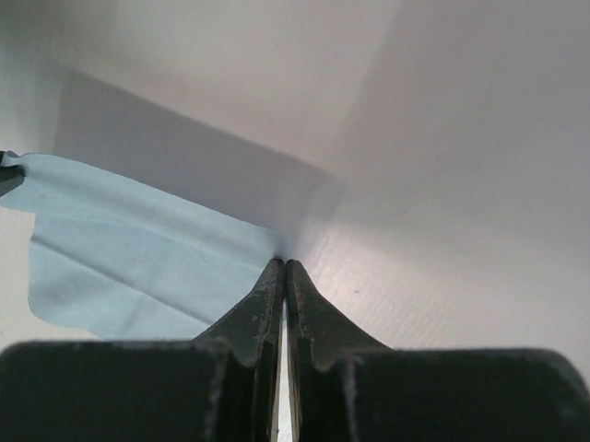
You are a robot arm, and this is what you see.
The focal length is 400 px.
> Estimate the distance from the camera to point column 355, row 43. [millimetres] Leave out the unit.
144
> Looking at this photo, what's the depth of point column 374, row 116, in millimetres? Leave out the unit.
152
> How much distance separates the camera from point column 372, row 175, in millimetres? Leave out the unit.
160
> Camera-to-point column 466, row 53 range, in millimetres? Leave out the unit.
139
> Along the viewing direction, how far away is point column 572, row 216, in millimetres? Leave out the unit.
152
> What distance separates point column 581, row 203 from the camera, in millimetres? Leave out the unit.
150
> How far from the camera would you say point column 430, row 177 is, in millimetres? Leave out the unit.
156
